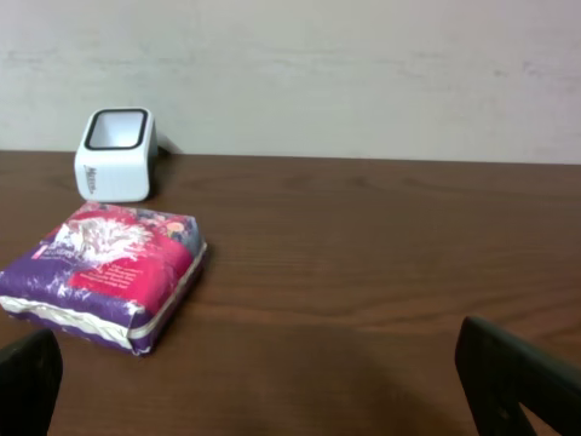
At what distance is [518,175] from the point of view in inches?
22.84

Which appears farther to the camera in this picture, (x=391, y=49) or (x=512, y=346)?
(x=391, y=49)

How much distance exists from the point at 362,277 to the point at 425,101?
1.019ft

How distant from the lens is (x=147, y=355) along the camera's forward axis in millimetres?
286

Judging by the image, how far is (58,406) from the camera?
246mm

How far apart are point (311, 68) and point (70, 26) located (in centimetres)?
33.2

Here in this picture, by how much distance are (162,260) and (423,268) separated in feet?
0.809

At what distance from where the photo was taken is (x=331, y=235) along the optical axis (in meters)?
0.434

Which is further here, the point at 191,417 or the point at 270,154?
the point at 270,154

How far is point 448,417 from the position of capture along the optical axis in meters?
0.264

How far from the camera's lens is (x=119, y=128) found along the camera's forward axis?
0.479m

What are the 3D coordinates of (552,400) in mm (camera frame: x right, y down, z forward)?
(43, 30, 69)

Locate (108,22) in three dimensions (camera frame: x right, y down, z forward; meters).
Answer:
(-0.244, -0.262, 0.500)

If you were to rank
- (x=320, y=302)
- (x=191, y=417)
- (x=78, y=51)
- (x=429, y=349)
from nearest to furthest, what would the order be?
(x=191, y=417)
(x=429, y=349)
(x=320, y=302)
(x=78, y=51)

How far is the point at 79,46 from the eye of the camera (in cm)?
51.4

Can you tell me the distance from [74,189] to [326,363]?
1.307ft

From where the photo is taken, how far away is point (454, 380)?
0.287m
